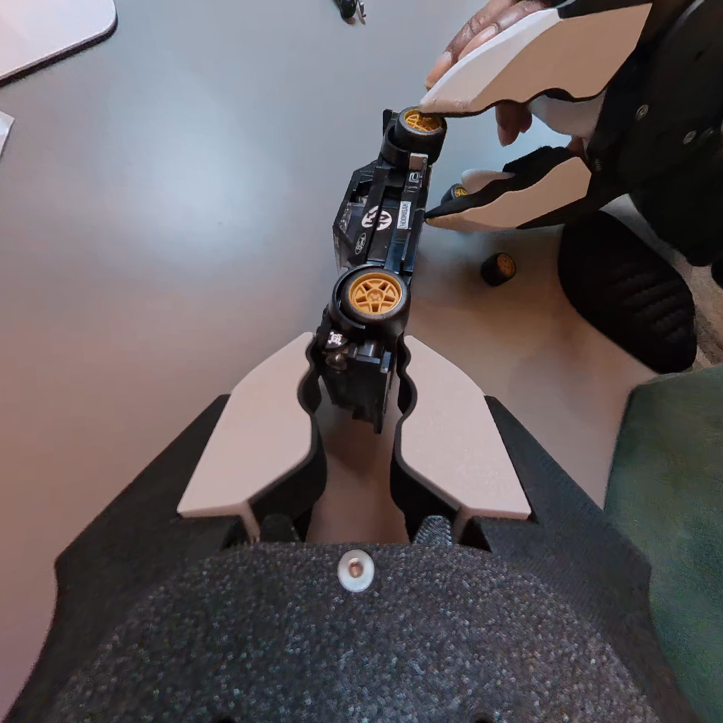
3D dist the spot at pixel (463, 140) to the spot at pixel (340, 307) ... 27 cm.
the spot at pixel (340, 307) range from camera ... 10 cm.
distance camera to the grey table located at (156, 196) ... 17 cm.
the black chair located at (626, 293) or the black lego car located at (395, 227) in front ... The black lego car.
closest to lens, the spot at pixel (463, 140) or the spot at pixel (160, 40) ... The spot at pixel (160, 40).
nearest pick (the spot at pixel (134, 424), the spot at pixel (673, 623)) ... The spot at pixel (134, 424).
